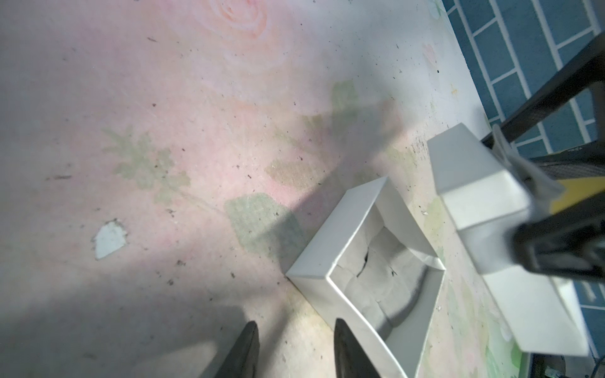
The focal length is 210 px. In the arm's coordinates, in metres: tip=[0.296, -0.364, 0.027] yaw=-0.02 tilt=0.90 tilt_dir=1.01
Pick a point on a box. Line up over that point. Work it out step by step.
Box: at (356, 284)
Spot straight below the gripper: (283, 318)
Gap right in the picture ≈ 0.051 m
Gap up in the picture ≈ 0.012 m
Picture right, in the arm's axes = (cos(yaw), sin(yaw)) = (cos(-0.02), sin(-0.02)) = (1.000, -0.020)
Picture up, in the arm's axes = (-sin(yaw), cos(yaw)) = (0.020, 1.000)
Move = gap right × picture right + gap up × picture up = 0.051 × (1.000, -0.020) + 0.012 × (0.020, 1.000) = (0.051, 0.011) m
New position = tip + move = (0.296, -0.364) + (0.051, 0.011) = (0.347, -0.353) m
Length of the move = √(0.051² + 0.011²) = 0.052 m
Already lined up (within 0.02 m)? 0.052 ≥ 0.02, so no
